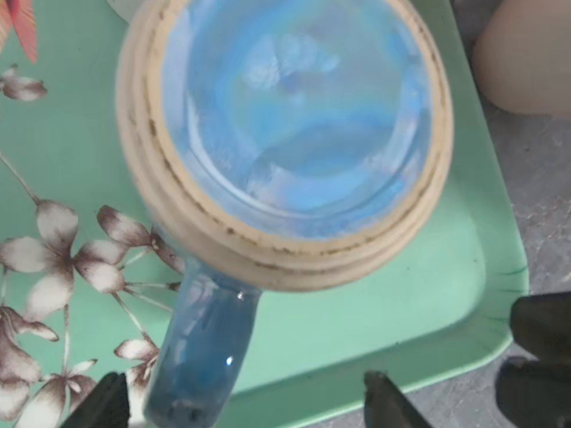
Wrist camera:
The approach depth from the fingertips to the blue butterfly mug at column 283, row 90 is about 2.5 centimeters.
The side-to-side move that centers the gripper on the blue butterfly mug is 0.8 centimeters to the right.
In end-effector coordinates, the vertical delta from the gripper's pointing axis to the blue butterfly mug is 6.1 centimeters up.
